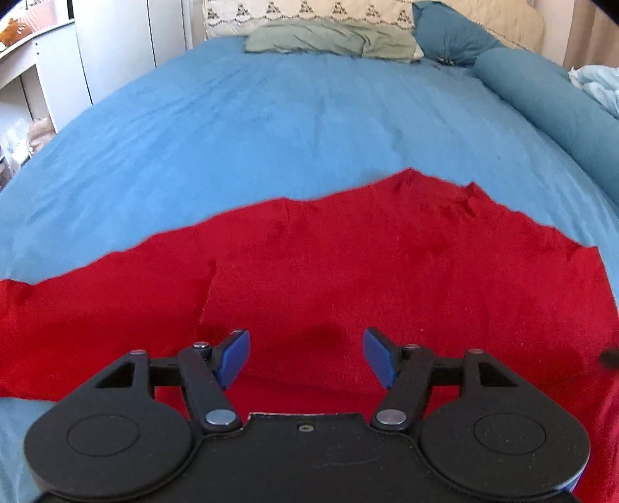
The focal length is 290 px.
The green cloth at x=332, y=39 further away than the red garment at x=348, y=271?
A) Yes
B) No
A
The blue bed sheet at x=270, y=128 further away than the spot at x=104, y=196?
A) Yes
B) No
A
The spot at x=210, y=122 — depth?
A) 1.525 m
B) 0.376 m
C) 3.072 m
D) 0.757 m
B
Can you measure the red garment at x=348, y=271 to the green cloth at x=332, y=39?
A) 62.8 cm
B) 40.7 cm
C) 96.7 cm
C
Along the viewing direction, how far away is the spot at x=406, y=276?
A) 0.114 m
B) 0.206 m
B
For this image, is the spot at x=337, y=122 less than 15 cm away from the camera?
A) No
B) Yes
A
